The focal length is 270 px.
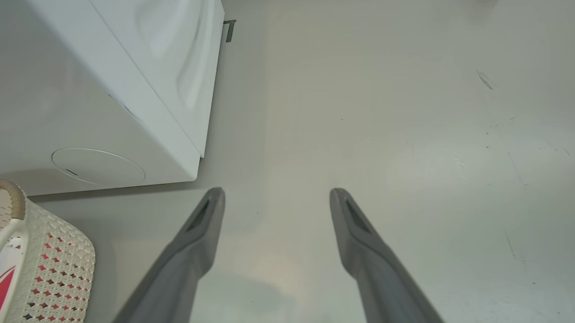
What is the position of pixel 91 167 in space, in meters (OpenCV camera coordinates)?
(-0.274, 0.007, 0.344)

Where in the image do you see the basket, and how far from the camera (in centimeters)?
(52,259), 27.8 centimeters

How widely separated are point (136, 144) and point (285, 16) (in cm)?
54.5

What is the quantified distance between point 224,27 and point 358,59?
1.222 feet

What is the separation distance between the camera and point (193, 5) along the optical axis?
487 millimetres

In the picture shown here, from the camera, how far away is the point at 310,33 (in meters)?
0.643

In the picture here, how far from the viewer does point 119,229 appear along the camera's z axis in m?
0.397

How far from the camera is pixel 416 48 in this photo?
559mm

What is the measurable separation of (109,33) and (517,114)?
21.64 inches

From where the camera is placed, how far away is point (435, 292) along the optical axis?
0.972 ft

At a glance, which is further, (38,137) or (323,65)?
(323,65)

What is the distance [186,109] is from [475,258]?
427 mm

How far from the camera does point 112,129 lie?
0.282 m

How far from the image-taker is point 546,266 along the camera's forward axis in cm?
30.0

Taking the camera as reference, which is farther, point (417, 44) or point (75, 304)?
point (417, 44)

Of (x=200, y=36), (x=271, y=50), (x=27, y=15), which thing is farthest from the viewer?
(x=271, y=50)

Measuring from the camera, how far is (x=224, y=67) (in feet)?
2.015

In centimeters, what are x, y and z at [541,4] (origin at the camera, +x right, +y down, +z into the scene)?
(51.8, -32.1, 59.3)
